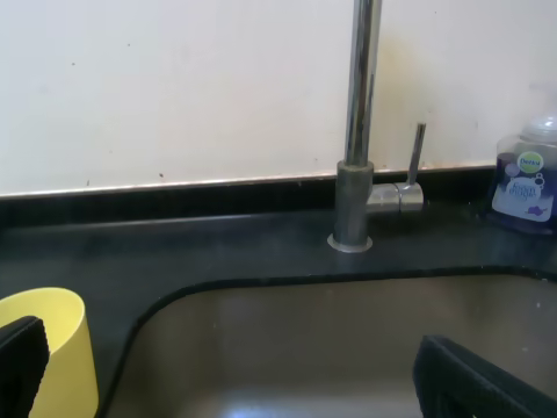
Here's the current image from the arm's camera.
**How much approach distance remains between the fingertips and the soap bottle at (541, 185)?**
30.0 centimetres

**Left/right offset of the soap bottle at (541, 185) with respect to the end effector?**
right: 32.2 centimetres

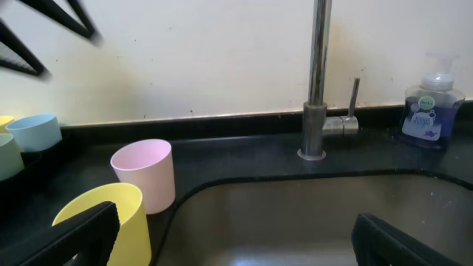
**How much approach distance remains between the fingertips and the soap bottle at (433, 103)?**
30.5 centimetres

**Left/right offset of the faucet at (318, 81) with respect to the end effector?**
right: 12.0 centimetres

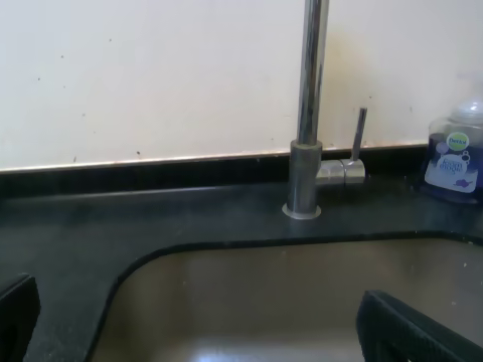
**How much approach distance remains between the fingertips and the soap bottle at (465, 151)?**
30.4 centimetres

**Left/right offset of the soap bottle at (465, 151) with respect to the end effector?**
right: 31.8 centimetres

